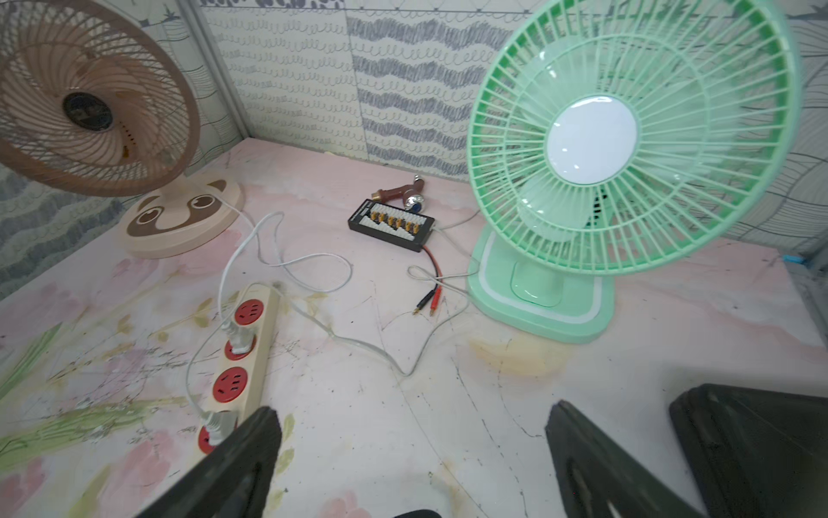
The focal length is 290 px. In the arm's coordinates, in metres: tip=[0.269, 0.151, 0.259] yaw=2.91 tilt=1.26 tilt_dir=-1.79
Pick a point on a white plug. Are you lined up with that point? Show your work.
White plug: pixel (239, 335)
Spot straight below the gripper: (421, 517)
Gap right in the picture ≈ -0.208 m
Gap up in the picture ≈ 0.144 m
Picture right, in the arm's axes = (cos(yaw), sin(yaw)) = (cos(2.91), sin(2.91)) = (-0.973, 0.230)
Picture up, in the arm's axes = (-sin(yaw), cos(yaw)) = (-0.230, -0.973)
Move = gap right × picture right + gap up × picture up = -0.208 × (-0.973, 0.230) + 0.144 × (-0.230, -0.973) = (0.169, -0.188) m
Target = tip + move = (0.269, 0.151) + (0.169, -0.188) = (0.438, -0.037) m
Length of the move = √(0.169² + (-0.188)²) = 0.253 m
Lined up (within 0.02 m)? 0.253 ≥ 0.02, so no
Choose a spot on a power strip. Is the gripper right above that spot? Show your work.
Power strip: pixel (237, 383)
Spot straight below the gripper: (421, 517)
Gap right in the picture ≈ -0.205 m
Gap up in the picture ≈ 0.103 m
Picture right, in the arm's axes = (cos(yaw), sin(yaw)) = (cos(2.91), sin(2.91)) = (-0.973, 0.230)
Picture up, in the arm's axes = (-sin(yaw), cos(yaw)) = (-0.230, -0.973)
Move = gap right × picture right + gap up × picture up = -0.205 × (-0.973, 0.230) + 0.103 × (-0.230, -0.973) = (0.176, -0.147) m
Target = tip + move = (0.269, 0.151) + (0.176, -0.147) = (0.445, 0.004) m
Length of the move = √(0.176² + (-0.147)²) = 0.229 m
Lined up (within 0.02 m)? 0.229 ≥ 0.02, so no
